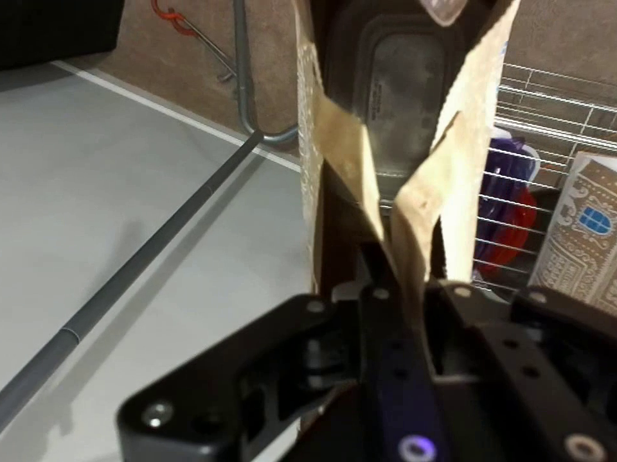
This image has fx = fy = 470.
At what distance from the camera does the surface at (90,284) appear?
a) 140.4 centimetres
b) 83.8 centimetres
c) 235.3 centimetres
b
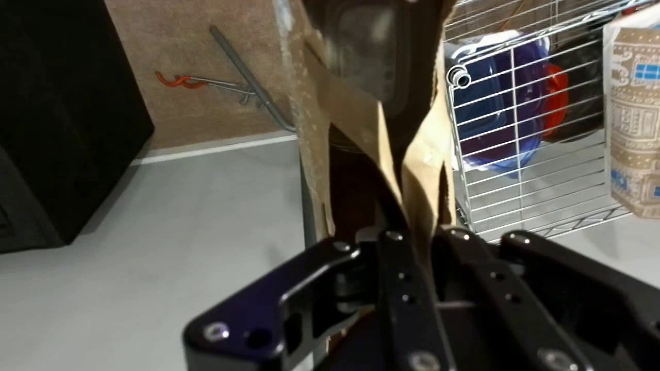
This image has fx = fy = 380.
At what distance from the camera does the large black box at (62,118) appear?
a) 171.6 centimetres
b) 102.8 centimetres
b
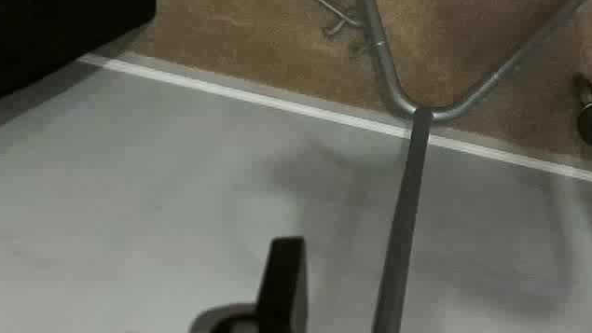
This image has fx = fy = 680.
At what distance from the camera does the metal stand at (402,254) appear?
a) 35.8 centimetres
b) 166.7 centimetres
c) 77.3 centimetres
c
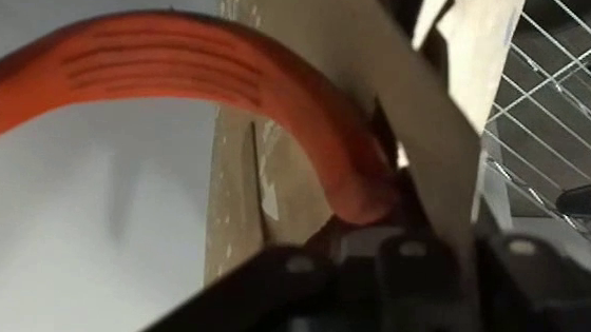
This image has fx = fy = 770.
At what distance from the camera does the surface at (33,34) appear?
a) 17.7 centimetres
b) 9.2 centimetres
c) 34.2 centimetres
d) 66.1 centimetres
d
